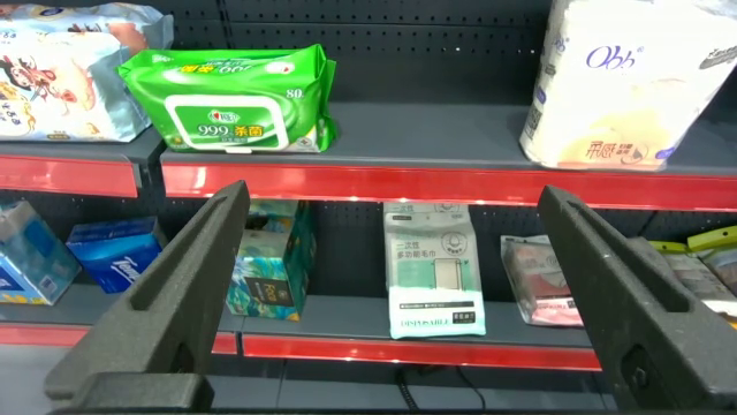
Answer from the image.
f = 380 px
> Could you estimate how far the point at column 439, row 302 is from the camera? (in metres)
Along the camera's viewing axis, the point at column 439, row 302 is 0.682 metres out.
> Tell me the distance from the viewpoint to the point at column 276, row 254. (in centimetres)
Looking through the camera, the point at column 276, row 254 is about 58.3 centimetres away.
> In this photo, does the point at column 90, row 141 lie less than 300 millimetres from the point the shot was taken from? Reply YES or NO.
NO.
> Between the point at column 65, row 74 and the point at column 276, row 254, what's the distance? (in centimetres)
Going straight from the point at column 65, row 74 to the point at column 276, row 254 covers 32.9 centimetres.
